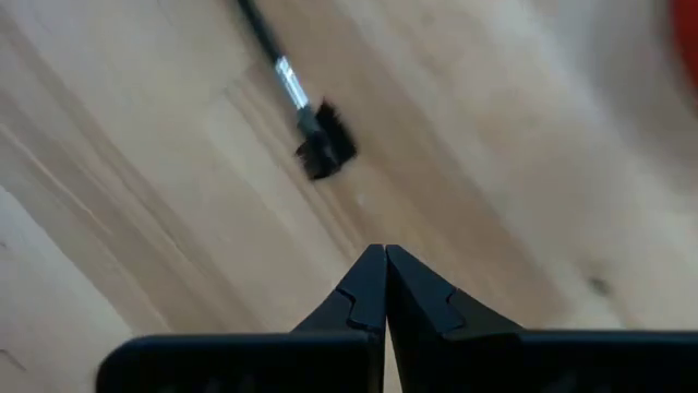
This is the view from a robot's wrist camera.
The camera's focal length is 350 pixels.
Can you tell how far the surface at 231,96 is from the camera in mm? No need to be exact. 149 mm
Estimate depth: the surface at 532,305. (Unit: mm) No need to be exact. 154 mm
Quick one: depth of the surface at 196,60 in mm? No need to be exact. 148 mm
